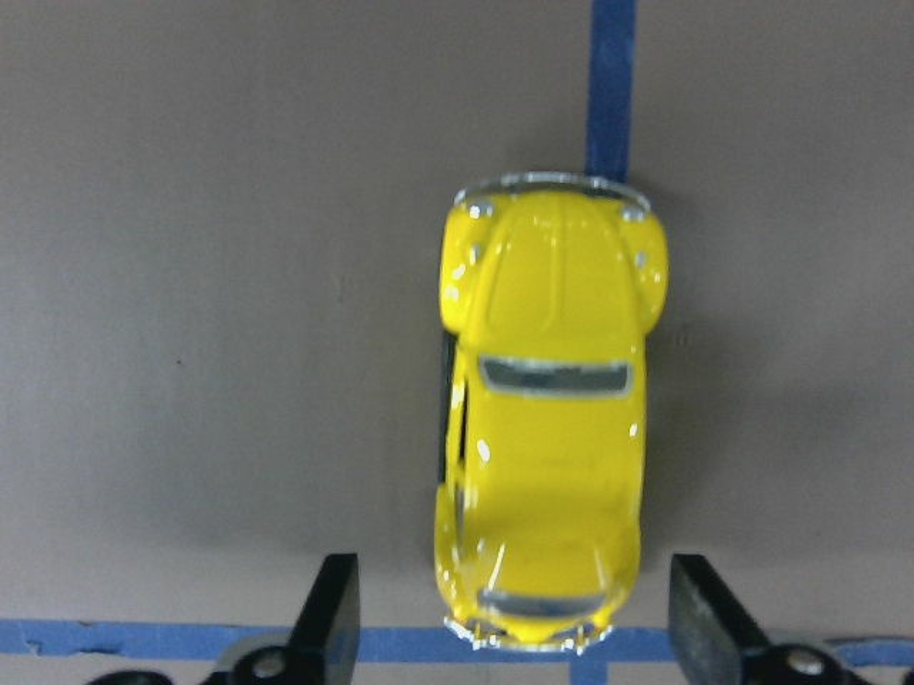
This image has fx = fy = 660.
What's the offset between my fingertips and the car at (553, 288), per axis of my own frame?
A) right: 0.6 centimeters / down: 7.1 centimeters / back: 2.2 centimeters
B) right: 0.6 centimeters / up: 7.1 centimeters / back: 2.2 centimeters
B

